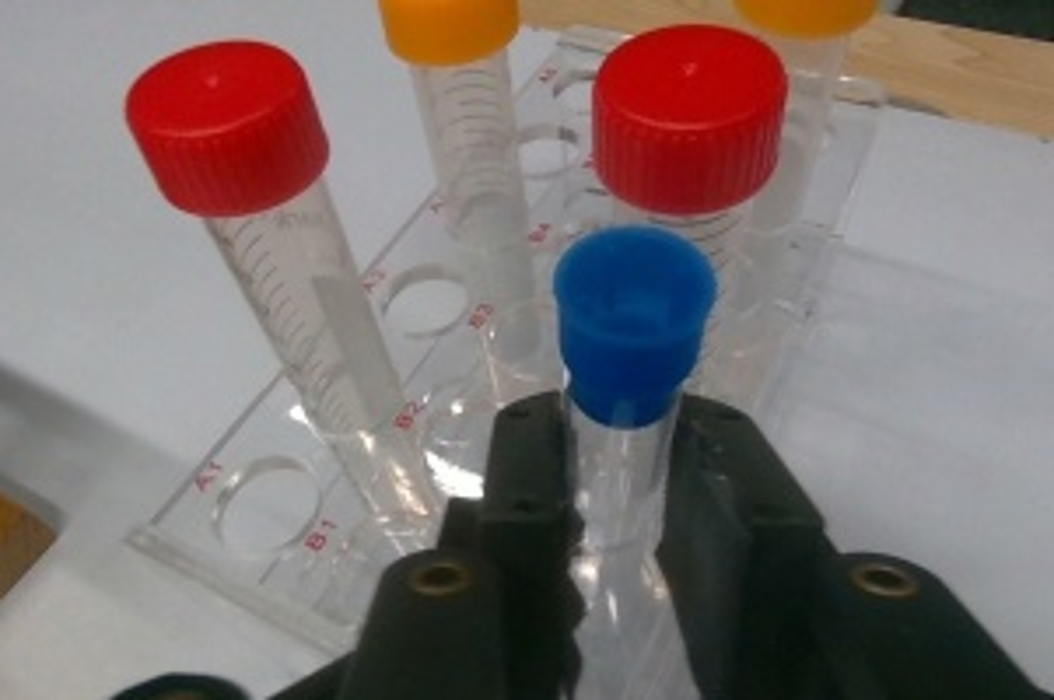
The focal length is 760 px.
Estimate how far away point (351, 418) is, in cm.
12.6
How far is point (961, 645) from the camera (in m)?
0.061
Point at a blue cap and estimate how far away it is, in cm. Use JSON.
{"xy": [632, 278], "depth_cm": 6.6}
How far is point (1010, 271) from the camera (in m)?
0.228
